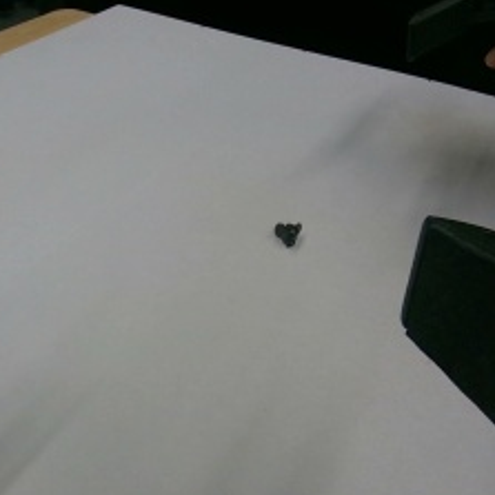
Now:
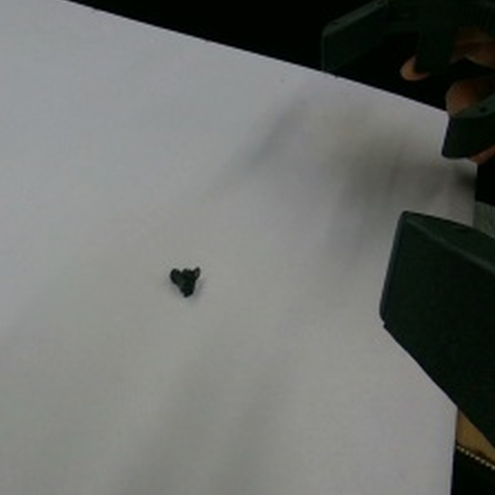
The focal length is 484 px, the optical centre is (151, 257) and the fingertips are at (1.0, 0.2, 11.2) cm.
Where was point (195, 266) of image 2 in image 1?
[297, 222]
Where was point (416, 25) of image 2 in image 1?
out of view
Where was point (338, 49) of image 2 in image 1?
[423, 38]
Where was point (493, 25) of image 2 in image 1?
out of view
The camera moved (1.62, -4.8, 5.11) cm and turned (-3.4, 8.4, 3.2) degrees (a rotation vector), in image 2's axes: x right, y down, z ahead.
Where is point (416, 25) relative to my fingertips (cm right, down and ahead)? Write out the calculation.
Same point in image 1: out of view, so can't triangulate
Depth ≈ 25.9 cm
Right of the camera ≈ 14.4 cm
Down from the camera ≈ -12.6 cm
Offset = (right, down, depth) − fingertips = (14.4, -12.6, 25.9) − (1.0, 0.2, 11.2) = (13.4, -12.8, 14.7) cm
Is that point where the fingertips would close? no
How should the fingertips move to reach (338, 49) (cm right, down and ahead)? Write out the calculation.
Same point in image 1: (423, 38)
Lens distortion: too large to triangulate
Depth ≈ 26.8 cm
Right of the camera ≈ 10.5 cm
Down from the camera ≈ -11.6 cm
Offset = (right, down, depth) − fingertips = (10.5, -11.6, 26.8) − (1.0, 0.2, 11.2) = (9.5, -11.8, 15.6) cm
Is that point where the fingertips would close? no
